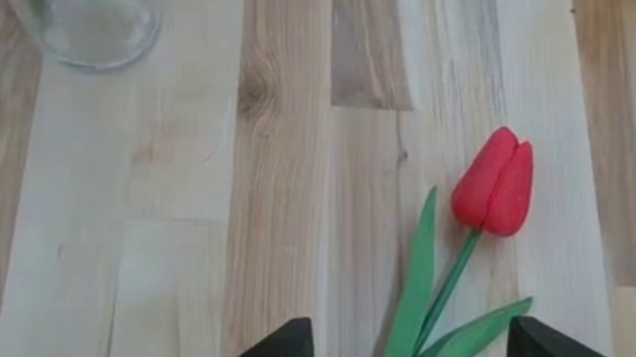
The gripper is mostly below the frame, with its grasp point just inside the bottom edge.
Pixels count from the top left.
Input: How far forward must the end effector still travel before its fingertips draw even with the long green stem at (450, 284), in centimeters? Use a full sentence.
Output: To be level with the long green stem at (450, 284), the gripper must still advance 11.6 cm.
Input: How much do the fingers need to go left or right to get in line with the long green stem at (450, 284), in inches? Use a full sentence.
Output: The sideways correction needed to align the end effector with the long green stem at (450, 284) is 1.1 in to the right.
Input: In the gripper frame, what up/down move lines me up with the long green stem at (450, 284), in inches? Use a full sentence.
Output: The up/down move of the end effector in its own frame that lines it up with the long green stem at (450, 284) is 1.5 in down.
